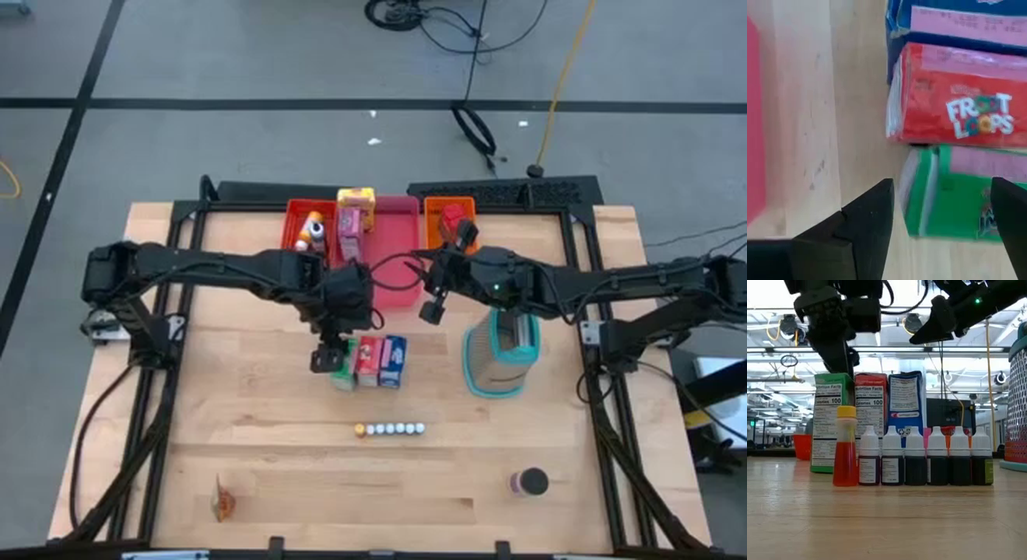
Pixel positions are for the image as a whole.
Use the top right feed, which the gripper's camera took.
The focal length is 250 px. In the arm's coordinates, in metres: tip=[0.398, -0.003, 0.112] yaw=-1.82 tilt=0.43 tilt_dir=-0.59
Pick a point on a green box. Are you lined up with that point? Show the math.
Green box: pixel (990, 203)
Where the gripper would land: (941, 186)
Offset right in the picture ≈ 0.020 m
Offset up in the picture ≈ -0.007 m
Picture right, in the arm's axes = (cos(yaw), sin(yaw)) = (cos(-1.82), sin(-1.82)) = (-0.247, -0.969)
Picture up, in the arm's axes = (-sin(yaw), cos(yaw)) = (0.969, -0.247)
Move = offset right × picture right + offset up × picture up = 0.020 × (-0.247, -0.969) + (-0.007) × (0.969, -0.247) = (-0.012, -0.018) m
Goal = tip + move = (0.398, -0.003) + (-0.012, -0.018) = (0.386, -0.021) m
Distance to move = √((-0.012)² + (-0.018)²) = 0.022 m
Lined up (within 0.02 m)? 0.022 ≥ 0.02, so no
